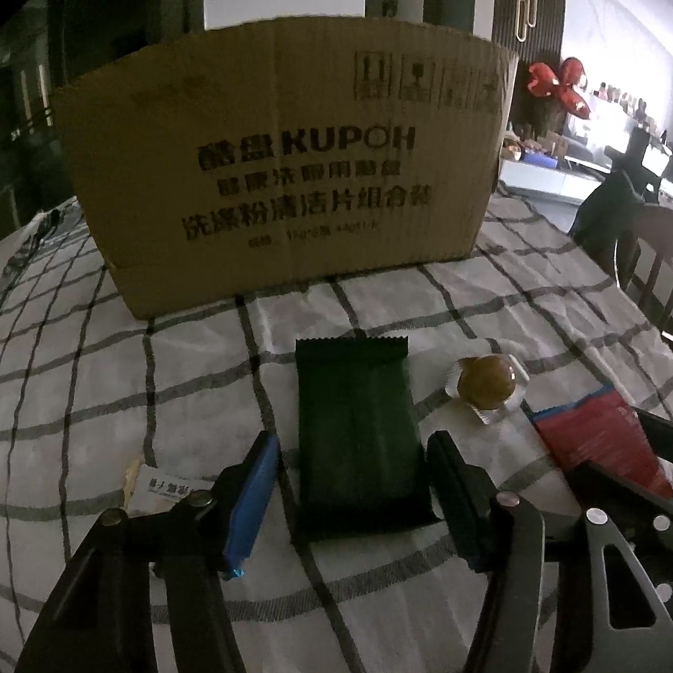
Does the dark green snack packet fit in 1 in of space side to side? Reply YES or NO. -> NO.
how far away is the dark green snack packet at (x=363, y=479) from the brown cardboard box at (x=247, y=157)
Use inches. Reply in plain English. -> About 5.5 in.
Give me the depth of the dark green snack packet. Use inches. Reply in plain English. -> 4.3 in.
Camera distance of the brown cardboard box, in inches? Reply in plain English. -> 4.5 in.
